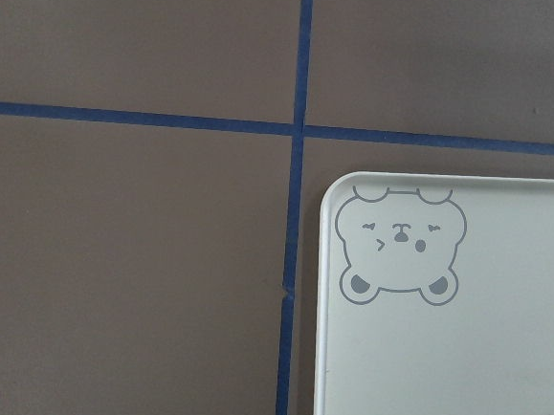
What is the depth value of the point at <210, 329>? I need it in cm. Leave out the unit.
36.4
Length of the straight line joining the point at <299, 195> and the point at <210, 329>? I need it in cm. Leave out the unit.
13.2
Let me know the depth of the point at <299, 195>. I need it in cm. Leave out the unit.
37.0
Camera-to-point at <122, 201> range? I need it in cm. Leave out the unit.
35.8
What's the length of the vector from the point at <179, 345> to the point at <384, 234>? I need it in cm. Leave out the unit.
19.1
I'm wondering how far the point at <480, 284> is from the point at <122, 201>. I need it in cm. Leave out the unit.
30.7
